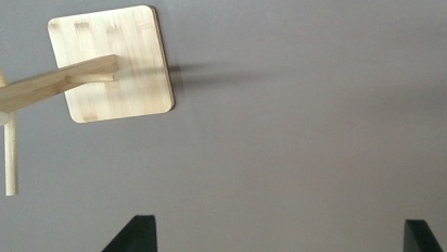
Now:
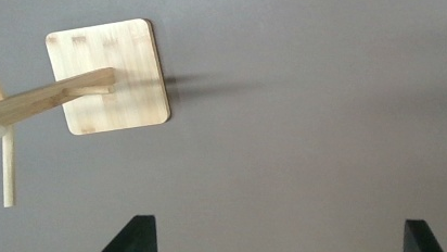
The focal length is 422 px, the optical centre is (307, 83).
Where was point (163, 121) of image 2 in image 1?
[166, 110]
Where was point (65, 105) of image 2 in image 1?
[68, 93]
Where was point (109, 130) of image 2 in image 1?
[111, 119]
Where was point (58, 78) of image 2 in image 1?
[60, 65]
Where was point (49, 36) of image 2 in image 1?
[51, 22]
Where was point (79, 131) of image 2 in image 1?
[82, 120]
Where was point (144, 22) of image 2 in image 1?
[149, 9]
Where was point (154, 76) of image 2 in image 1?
[158, 64]
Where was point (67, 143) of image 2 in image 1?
[70, 132]
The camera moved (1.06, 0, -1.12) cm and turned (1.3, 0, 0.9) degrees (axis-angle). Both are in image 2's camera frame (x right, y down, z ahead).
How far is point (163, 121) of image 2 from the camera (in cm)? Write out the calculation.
Same point in image 1: (166, 110)
Lens distortion: small
Without the rotation = (166, 110) rotated by (-1.3, 0, -0.9) degrees = (166, 122)
Shift in x = 166 - 163 = 3 px, too small to triangulate
Depth by eye ≈ 63.4 cm
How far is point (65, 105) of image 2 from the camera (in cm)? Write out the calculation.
Same point in image 1: (68, 93)
Lens distortion: small
Without the rotation = (68, 93) rotated by (-1.3, 0, -0.9) degrees = (68, 106)
Shift in x = 68 - 65 = 3 px, too small to triangulate
Depth by eye ≈ 63.3 cm
